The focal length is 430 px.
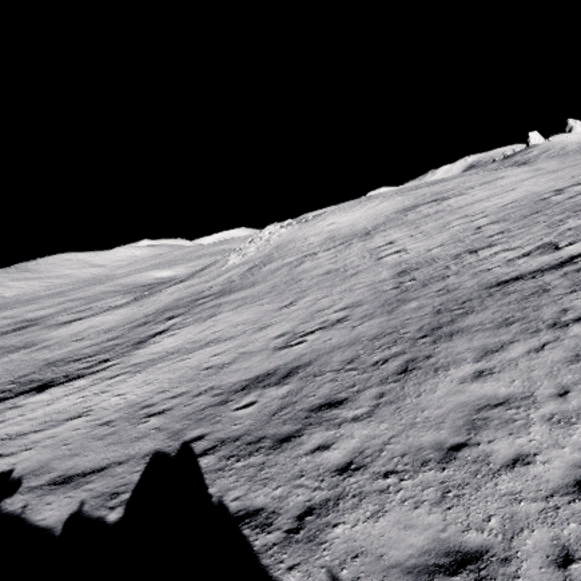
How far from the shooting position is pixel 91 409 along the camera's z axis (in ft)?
56.5

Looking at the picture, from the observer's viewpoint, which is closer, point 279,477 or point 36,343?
point 279,477

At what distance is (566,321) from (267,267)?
27.2 metres

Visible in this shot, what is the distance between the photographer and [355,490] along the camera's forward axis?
25.6 feet

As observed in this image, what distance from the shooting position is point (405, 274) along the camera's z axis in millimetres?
20817

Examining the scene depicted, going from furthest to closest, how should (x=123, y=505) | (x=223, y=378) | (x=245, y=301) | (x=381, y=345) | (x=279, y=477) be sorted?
1. (x=245, y=301)
2. (x=223, y=378)
3. (x=381, y=345)
4. (x=123, y=505)
5. (x=279, y=477)

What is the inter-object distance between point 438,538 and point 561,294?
9716 mm

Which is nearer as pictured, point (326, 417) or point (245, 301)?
point (326, 417)

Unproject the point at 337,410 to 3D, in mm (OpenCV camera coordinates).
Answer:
(1242, 3183, 10974)

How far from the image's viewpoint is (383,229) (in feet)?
113

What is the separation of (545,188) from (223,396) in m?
25.0

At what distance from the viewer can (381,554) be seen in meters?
6.24

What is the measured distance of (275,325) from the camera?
20.5 metres

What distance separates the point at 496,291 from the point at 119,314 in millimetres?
35150

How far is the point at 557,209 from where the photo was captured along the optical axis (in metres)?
21.9

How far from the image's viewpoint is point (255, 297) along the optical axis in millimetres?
27809

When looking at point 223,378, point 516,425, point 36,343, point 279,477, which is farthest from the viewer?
point 36,343

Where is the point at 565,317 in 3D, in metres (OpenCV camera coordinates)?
(7.55, 0.76, 11.50)

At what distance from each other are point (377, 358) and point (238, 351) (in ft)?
24.2

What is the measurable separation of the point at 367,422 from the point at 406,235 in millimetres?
21098

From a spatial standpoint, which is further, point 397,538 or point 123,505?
point 123,505

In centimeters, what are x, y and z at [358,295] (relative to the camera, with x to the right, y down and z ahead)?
(326, 31, 2027)

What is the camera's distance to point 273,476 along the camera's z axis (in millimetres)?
9032
